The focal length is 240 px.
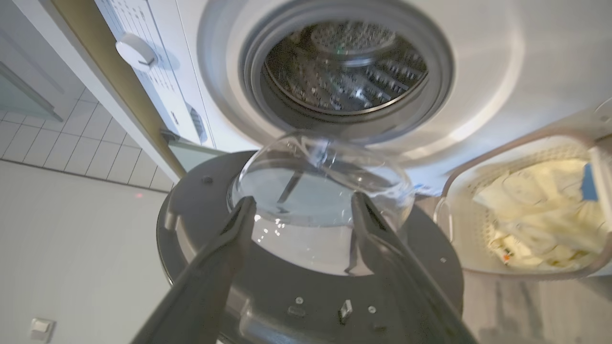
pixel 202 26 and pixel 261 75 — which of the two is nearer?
pixel 202 26

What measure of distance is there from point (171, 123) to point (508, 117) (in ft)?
2.245

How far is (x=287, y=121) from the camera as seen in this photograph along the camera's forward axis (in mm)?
456

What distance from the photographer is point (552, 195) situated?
37.9 cm

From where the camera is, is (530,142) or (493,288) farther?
(493,288)

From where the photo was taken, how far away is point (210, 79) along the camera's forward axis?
0.394m

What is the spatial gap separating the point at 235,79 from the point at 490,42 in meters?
0.354

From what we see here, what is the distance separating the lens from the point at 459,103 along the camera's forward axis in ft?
1.148

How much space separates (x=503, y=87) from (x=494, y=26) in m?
0.104

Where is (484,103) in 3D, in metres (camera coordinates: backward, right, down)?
(-0.335, 0.272, -0.106)

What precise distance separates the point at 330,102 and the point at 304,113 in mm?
61

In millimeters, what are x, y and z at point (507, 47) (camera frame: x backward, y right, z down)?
(-248, 233, -145)

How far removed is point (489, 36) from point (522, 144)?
23.8 centimetres

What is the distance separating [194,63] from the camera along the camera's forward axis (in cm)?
36.1

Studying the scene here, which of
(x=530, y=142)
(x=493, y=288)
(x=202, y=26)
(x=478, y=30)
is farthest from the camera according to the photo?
(x=493, y=288)

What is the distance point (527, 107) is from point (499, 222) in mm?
302

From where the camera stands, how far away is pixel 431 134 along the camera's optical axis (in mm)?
434

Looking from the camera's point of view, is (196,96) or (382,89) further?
(196,96)

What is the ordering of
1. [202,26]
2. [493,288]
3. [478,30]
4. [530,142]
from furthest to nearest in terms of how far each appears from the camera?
1. [493,288]
2. [530,142]
3. [202,26]
4. [478,30]

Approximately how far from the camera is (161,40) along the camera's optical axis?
0.328 meters

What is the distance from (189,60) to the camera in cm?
35.7

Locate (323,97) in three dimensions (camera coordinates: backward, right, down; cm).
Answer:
(-41.5, 3.7, -13.8)

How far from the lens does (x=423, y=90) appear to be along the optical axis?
336mm
